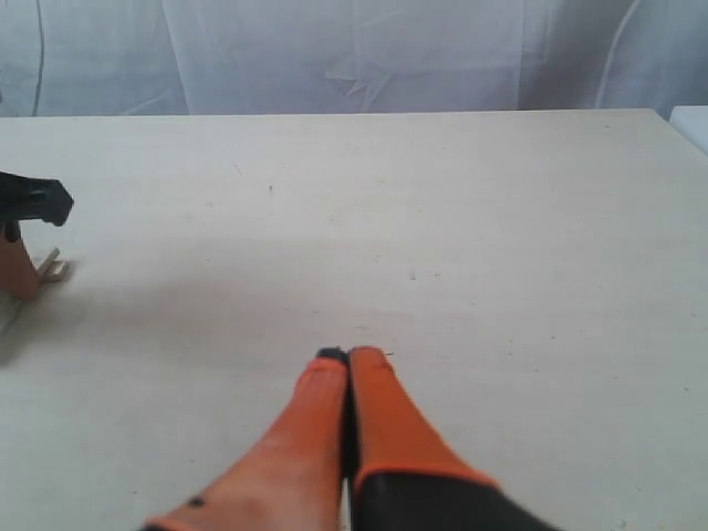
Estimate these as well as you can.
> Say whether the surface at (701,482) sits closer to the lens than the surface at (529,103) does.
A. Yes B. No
A
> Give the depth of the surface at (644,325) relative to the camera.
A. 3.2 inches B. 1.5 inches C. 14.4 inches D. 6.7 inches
C
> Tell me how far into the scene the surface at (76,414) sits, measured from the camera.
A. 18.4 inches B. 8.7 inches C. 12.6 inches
C
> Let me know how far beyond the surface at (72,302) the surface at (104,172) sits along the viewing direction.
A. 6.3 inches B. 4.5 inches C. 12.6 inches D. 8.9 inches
A
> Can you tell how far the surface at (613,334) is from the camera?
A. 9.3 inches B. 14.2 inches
B
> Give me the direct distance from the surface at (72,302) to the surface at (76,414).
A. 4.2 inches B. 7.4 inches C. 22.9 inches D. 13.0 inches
A
